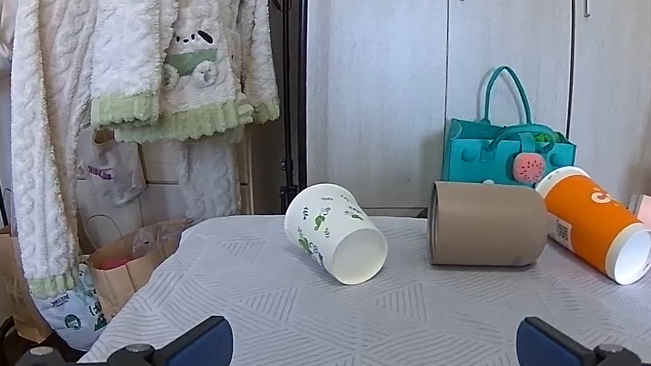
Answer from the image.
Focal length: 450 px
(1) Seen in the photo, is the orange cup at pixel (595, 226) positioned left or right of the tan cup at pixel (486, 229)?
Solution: right
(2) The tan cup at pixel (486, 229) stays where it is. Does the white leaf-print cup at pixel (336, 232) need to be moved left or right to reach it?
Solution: right
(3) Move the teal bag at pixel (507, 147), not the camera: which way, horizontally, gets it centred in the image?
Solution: left
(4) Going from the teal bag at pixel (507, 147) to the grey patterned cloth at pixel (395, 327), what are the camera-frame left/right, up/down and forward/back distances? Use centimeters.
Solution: 27.5 cm to the left / 22.7 cm down / 59.9 cm back
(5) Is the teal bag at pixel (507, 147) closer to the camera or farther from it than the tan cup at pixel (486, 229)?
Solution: farther
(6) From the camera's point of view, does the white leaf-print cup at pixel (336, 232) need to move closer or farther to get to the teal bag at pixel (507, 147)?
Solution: farther
